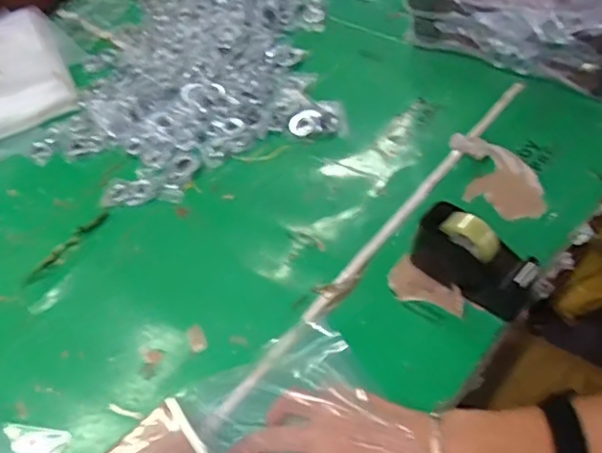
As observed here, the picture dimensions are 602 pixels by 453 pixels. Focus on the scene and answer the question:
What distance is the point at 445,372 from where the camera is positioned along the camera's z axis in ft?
1.666

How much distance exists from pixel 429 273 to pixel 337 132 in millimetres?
220

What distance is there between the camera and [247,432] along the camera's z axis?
0.454 m

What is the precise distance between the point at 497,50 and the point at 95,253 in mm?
538

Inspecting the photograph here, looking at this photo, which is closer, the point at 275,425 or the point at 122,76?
the point at 275,425

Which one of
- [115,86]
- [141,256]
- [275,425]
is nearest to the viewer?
[275,425]

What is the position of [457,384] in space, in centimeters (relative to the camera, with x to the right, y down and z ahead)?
(13.7, 13.8, 50.0)

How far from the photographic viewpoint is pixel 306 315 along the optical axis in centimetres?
55.3

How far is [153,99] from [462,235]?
0.442 meters

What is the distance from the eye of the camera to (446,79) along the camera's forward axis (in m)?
0.760

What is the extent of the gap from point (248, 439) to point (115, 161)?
0.411 meters

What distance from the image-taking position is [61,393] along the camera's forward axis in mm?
536

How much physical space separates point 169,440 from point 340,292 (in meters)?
0.211

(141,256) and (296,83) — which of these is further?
(296,83)

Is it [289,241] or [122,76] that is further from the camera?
[122,76]

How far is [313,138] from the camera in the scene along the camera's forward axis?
0.694 meters

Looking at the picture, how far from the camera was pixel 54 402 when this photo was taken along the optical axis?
53.0cm

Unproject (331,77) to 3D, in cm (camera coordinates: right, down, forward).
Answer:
(4.2, -20.5, 78.5)

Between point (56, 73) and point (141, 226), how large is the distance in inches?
11.76

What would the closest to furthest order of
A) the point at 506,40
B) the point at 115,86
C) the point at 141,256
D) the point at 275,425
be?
the point at 275,425
the point at 141,256
the point at 506,40
the point at 115,86

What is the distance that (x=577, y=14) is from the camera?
2.031 ft

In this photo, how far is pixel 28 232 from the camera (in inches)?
26.45

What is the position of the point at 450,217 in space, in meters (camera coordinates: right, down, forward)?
(0.138, -0.008, 0.530)
